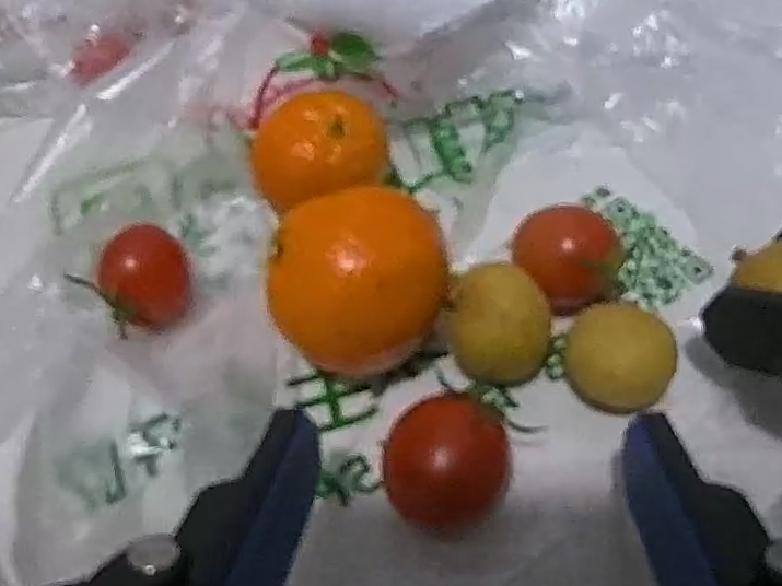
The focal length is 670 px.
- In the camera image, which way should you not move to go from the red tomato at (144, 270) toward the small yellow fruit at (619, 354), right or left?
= left
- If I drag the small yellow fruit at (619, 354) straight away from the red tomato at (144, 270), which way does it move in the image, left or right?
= right
